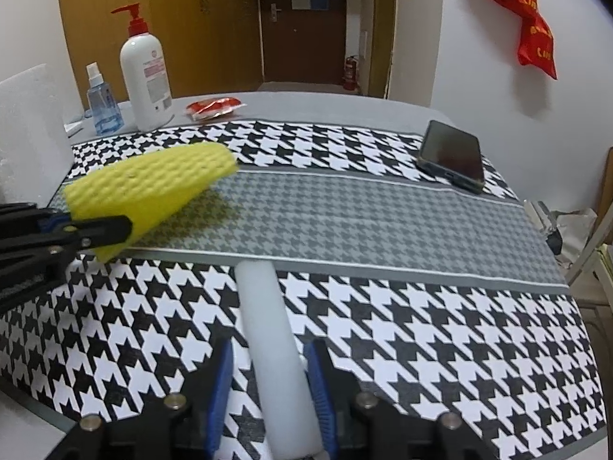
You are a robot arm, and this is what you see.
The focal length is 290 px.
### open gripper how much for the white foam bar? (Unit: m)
0.021

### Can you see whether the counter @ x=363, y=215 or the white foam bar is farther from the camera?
counter

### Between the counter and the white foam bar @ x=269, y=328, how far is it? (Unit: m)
0.122

